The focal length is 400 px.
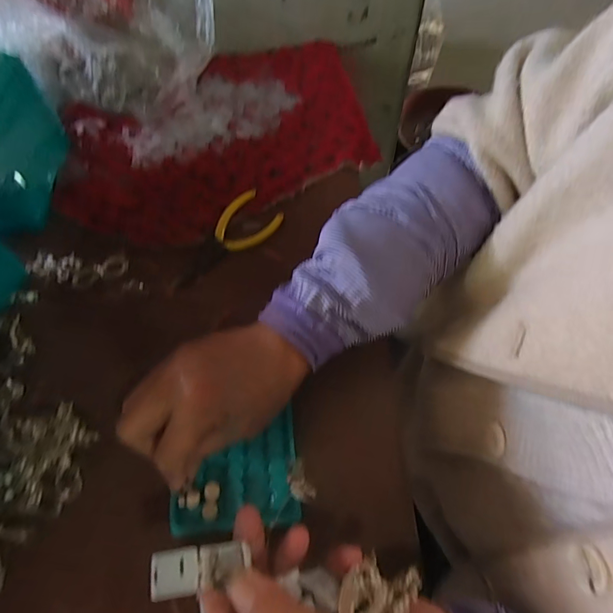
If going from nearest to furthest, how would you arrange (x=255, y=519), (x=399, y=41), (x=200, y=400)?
(x=255, y=519) → (x=200, y=400) → (x=399, y=41)

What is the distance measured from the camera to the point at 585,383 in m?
0.204

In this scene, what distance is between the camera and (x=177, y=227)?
15.45 inches

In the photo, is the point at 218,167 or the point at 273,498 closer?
the point at 273,498

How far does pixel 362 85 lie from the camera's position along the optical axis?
0.573 meters

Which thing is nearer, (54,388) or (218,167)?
(54,388)

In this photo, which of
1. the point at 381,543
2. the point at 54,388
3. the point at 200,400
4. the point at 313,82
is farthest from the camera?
the point at 313,82

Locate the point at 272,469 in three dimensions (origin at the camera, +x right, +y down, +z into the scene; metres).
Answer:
(-0.026, 0.124, 0.302)

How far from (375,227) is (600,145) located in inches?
5.36

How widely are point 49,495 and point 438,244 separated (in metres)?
0.344

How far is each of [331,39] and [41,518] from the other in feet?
1.947

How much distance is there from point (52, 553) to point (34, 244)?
0.919 feet

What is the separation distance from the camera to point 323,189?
1.352 ft

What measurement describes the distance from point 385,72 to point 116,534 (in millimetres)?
623

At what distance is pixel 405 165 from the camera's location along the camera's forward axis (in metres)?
0.323

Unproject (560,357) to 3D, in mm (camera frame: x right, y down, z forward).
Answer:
(137, 27, 215)

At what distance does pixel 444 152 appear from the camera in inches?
12.21

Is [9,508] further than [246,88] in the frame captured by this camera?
No

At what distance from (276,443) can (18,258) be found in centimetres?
30.6

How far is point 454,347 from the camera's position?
305 mm

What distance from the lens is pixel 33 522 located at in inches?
11.54

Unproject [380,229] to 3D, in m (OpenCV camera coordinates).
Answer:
(0.054, -0.056, 0.291)

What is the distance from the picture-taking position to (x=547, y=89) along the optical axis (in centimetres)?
24.8
